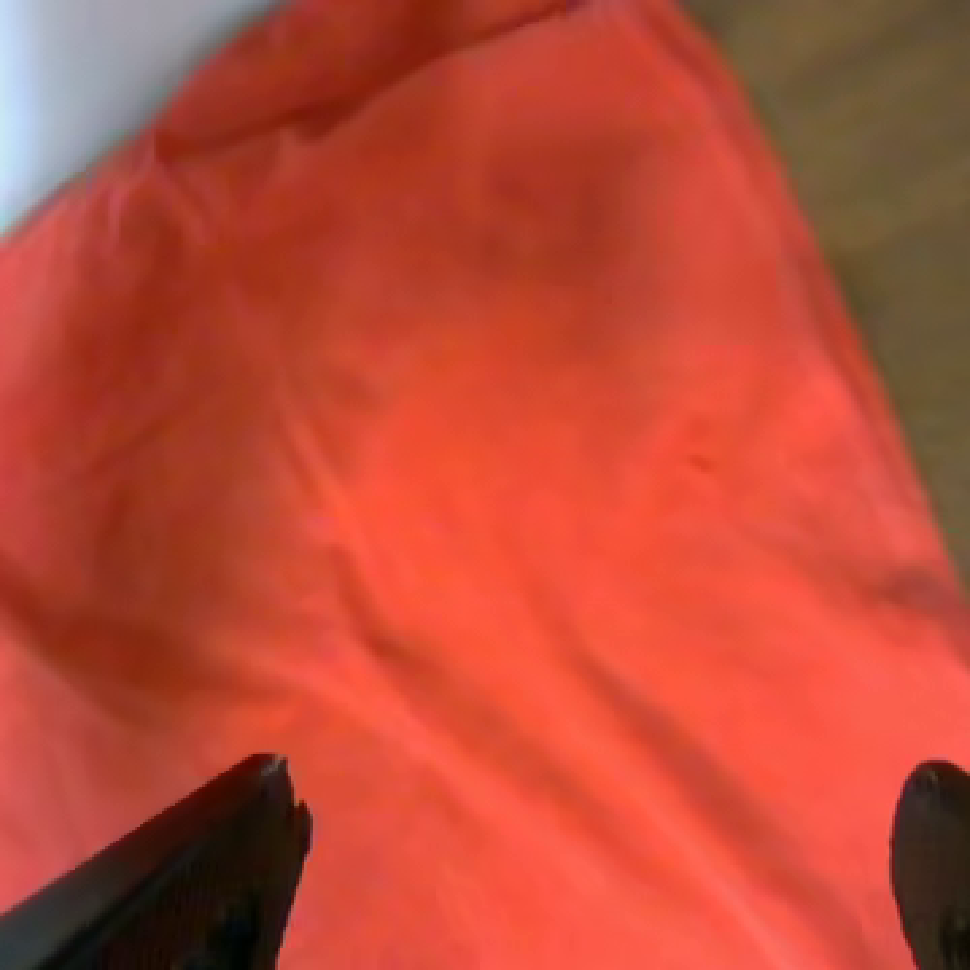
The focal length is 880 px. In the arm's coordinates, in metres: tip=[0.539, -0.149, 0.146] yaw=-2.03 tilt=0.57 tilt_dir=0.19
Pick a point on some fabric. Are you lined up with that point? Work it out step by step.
Fabric: pixel (367, 470)
Where the gripper would land: (803, 623)
Offset right in the picture ~ -0.142 m
Offset up in the picture ~ 0.042 m
Picture right, in the arm's axes = (cos(yaw), sin(yaw)) = (cos(-2.03), sin(-2.03)) = (-0.443, -0.896)
Picture up, in the arm's axes = (-sin(yaw), cos(yaw)) = (0.896, -0.443)
Move = offset right * picture right + offset up * picture up = -0.142 * (-0.443, -0.896) + 0.042 * (0.896, -0.443) = (0.101, 0.109) m
Goal = tip + move = (0.539, -0.149) + (0.101, 0.109) = (0.640, -0.040) m
Distance to move = sqrt(0.101**2 + 0.109**2) = 0.149 m
Lined up (within 0.02 m)? 0.149 >= 0.02, so no
